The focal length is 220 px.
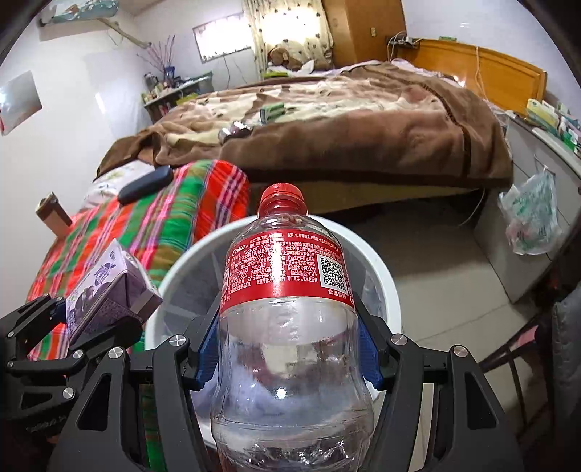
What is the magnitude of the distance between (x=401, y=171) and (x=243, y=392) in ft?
2.046

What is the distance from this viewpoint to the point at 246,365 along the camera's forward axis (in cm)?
7.2

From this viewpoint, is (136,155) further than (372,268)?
Yes

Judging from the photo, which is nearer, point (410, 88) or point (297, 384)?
point (297, 384)

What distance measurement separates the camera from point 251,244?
0.105m

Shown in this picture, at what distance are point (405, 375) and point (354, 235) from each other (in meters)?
0.165

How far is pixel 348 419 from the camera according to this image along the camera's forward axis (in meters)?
0.056

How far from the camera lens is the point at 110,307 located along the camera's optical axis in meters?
0.093

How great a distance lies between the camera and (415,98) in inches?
24.89

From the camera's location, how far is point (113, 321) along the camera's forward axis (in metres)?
0.096

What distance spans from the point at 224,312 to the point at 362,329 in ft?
0.199

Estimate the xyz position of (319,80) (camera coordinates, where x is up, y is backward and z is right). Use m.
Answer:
(1.124, -1.259, 0.242)

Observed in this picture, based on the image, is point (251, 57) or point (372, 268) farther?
point (251, 57)

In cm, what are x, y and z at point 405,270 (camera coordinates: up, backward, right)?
(-10.3, -70.4, 42.4)

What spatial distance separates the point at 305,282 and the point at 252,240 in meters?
0.035

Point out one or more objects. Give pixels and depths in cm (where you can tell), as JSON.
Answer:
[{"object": "white bin", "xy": [378, 265], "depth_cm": 18.3}, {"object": "empty clear bottle", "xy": [291, 327]}]

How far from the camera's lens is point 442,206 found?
0.852 m

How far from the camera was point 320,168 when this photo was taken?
0.547 meters
